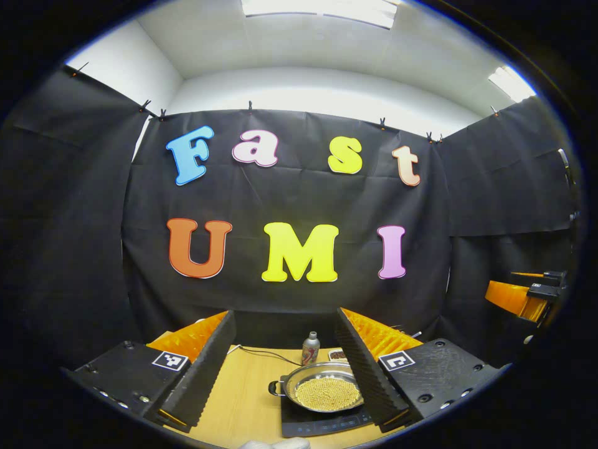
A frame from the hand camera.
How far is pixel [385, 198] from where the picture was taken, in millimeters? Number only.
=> 899
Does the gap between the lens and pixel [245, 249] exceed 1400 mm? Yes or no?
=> No
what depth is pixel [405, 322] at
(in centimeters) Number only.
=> 83.4
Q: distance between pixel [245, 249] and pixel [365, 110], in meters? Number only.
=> 1.114
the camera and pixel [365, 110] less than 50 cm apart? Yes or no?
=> No
